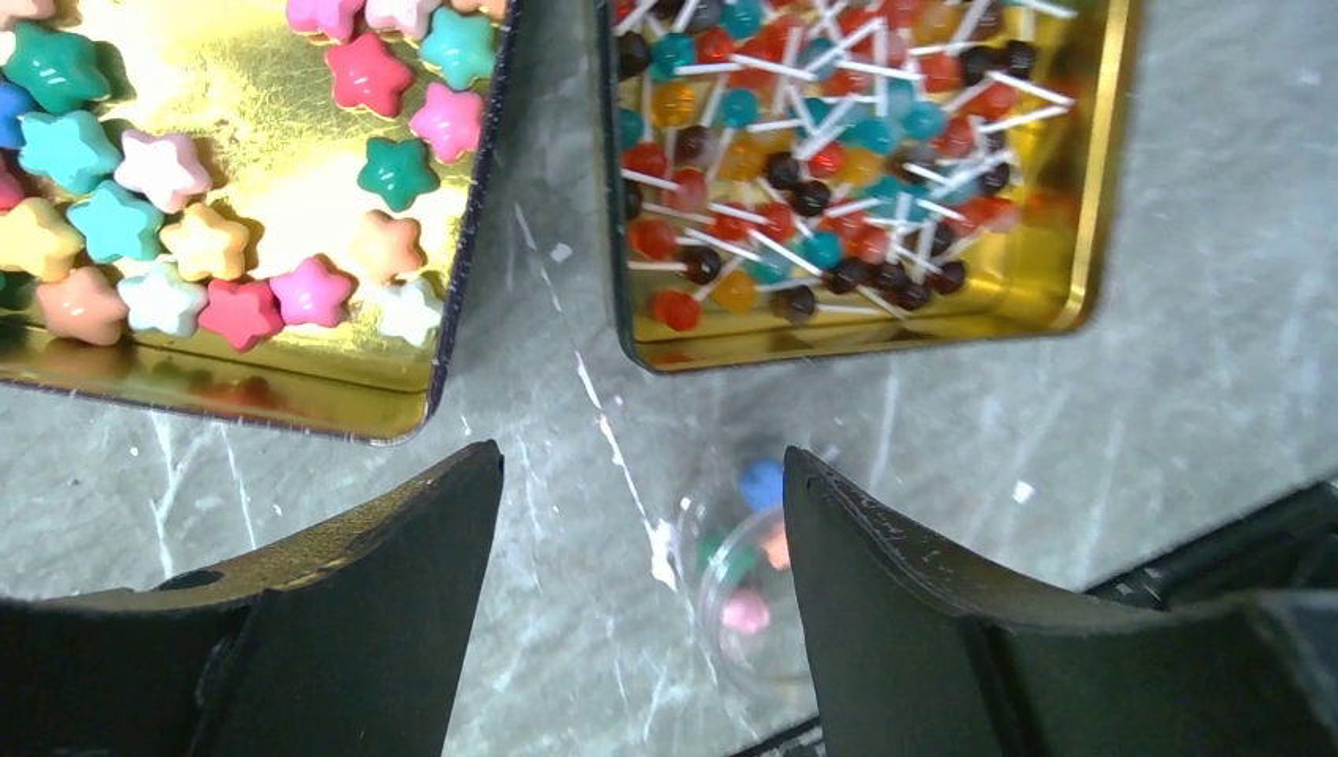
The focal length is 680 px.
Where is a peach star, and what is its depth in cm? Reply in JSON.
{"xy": [81, 306], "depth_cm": 20.7}
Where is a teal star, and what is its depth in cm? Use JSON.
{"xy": [458, 51], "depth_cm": 20.6}
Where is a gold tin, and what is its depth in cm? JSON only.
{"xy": [1029, 295], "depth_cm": 26.5}
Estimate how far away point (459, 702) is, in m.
0.29
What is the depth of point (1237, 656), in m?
0.04
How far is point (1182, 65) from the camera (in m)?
0.28
